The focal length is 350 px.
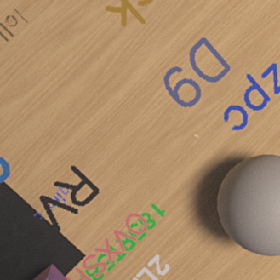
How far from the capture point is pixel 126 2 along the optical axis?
9.58 inches

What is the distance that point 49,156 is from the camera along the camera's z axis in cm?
24.3

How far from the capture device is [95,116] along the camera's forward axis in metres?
0.24

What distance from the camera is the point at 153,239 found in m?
0.25

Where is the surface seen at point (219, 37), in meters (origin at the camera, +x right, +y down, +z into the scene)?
(0.057, -0.073, 0.251)

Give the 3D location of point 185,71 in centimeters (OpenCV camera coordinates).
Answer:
(3.3, -4.9, 25.0)

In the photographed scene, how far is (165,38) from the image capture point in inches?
9.73

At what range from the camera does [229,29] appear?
252 mm

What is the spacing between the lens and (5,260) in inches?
9.56

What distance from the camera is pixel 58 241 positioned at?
24.6 centimetres
